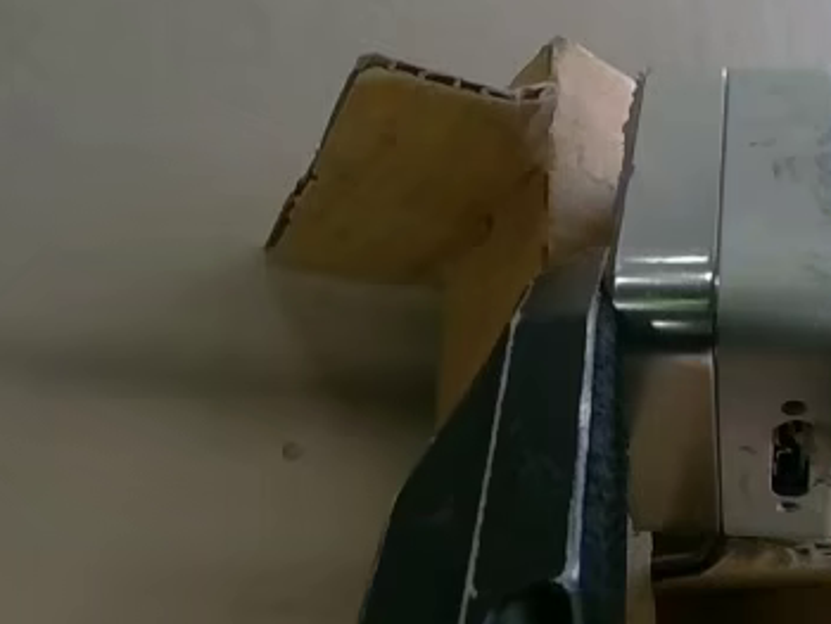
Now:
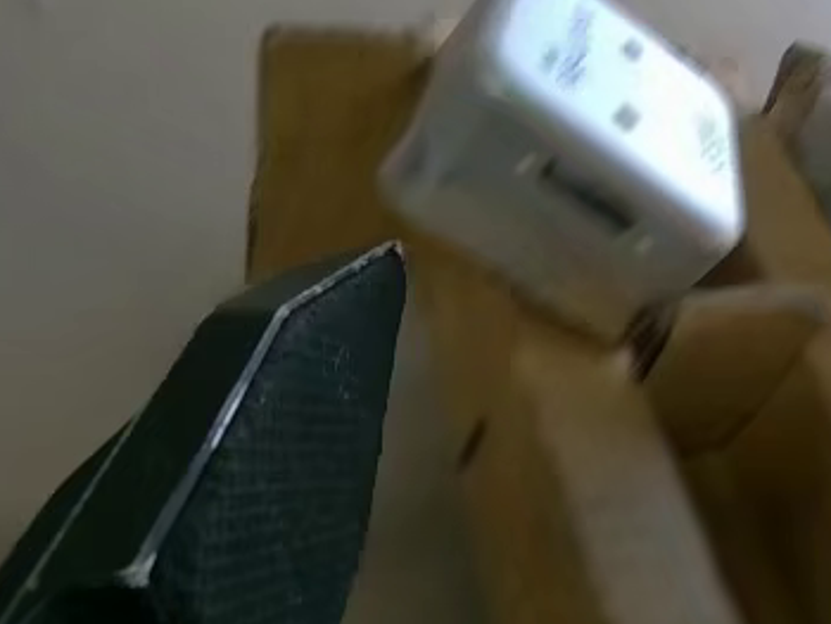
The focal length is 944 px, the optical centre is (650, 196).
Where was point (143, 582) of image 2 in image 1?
on the gripper
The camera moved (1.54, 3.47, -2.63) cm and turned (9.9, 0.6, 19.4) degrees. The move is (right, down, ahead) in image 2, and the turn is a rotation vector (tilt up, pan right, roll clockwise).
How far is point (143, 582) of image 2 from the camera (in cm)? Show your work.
Same point in image 1: it moves with the camera, so can't triangulate
Depth by eye ≈ 5.4 cm
